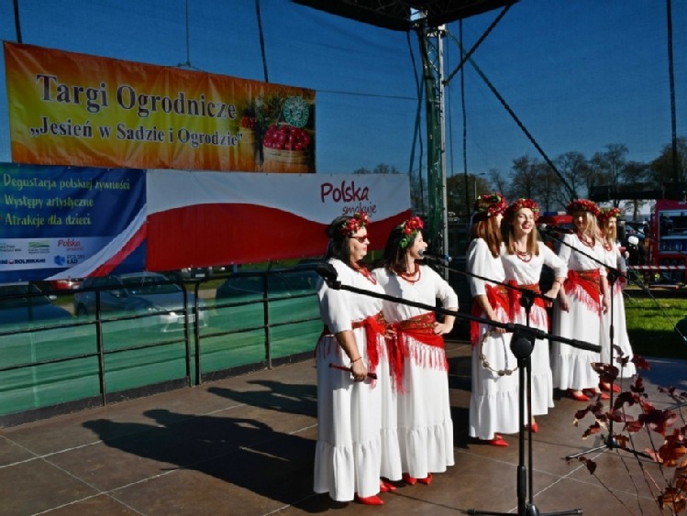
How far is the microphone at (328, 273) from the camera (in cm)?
293.0
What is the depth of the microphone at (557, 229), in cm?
519.9
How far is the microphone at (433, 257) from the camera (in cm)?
381.8
